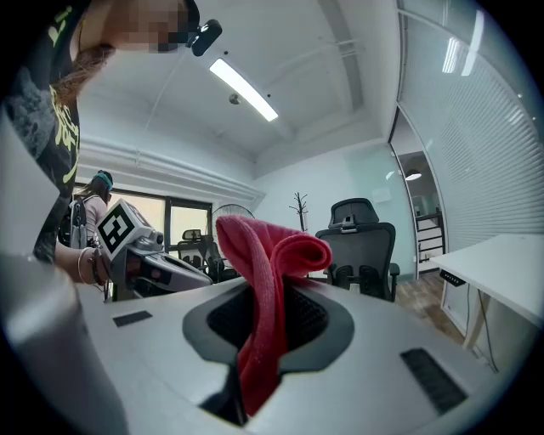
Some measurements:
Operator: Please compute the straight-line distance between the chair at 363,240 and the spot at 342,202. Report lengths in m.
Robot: 0.294m
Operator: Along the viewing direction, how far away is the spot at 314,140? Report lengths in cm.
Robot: 254.1cm
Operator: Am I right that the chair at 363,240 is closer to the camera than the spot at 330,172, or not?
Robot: yes
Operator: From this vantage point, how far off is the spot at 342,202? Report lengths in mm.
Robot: 830mm
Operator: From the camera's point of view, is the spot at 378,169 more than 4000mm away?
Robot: no
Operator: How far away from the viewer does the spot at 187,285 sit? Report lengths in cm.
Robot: 14.1cm
